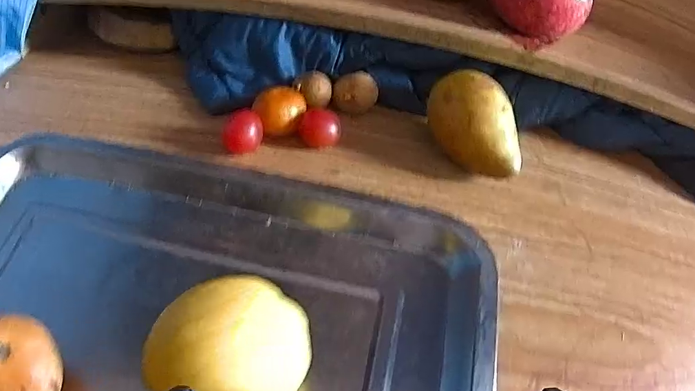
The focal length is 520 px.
What's the distance to the smooth orange round fruit near (10, 370) from the camera position? Answer in centimeters.
Answer:
16.0 centimeters
Please tell me the depth of the yellow-green pear as seen from the camera. Answer in centimeters.
Answer:
28.0 centimeters
To pick up the yellow-green pear, how wide is it across? Answer in centimeters.
Answer:
5.2 centimeters
